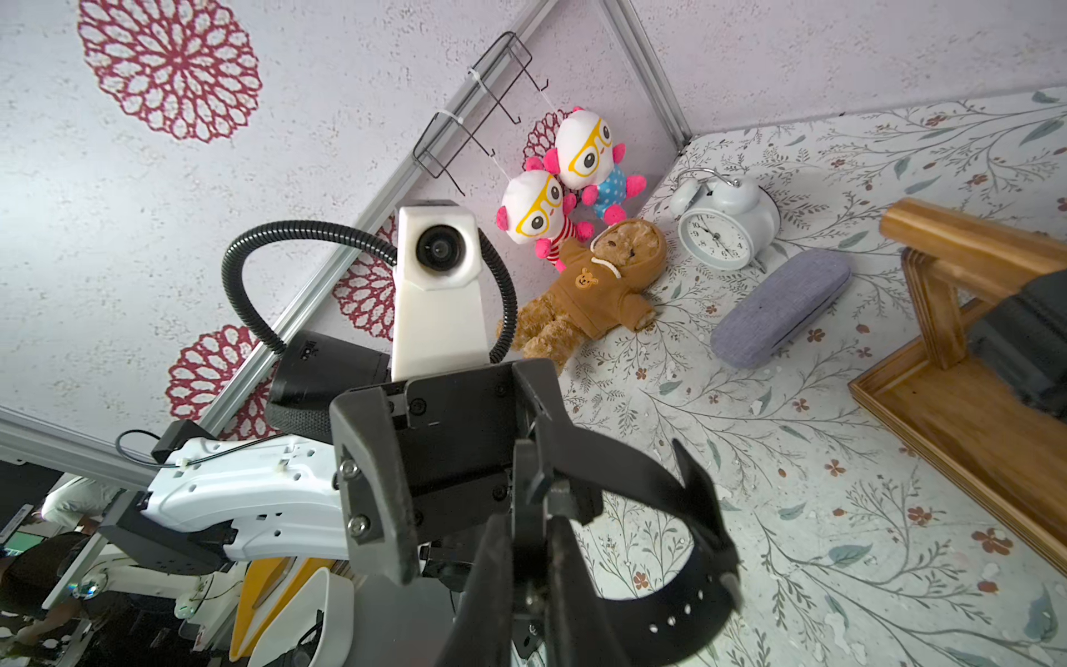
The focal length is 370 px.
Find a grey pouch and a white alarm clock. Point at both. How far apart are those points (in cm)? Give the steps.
Grey pouch: pixel (802, 288), depth ≈ 40.5 cm
White alarm clock: pixel (728, 214), depth ≈ 44.2 cm
Gap in the image plane ≈ 10.5 cm
Depth gap = 44.2 - 40.5 = 3.7 cm
Distance = sqrt(gap in the image plane^2 + depth gap^2) = sqrt(10.5^2 + 3.7^2) = 11.1 cm
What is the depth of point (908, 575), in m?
0.275
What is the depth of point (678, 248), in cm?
61.6
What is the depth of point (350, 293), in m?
0.619
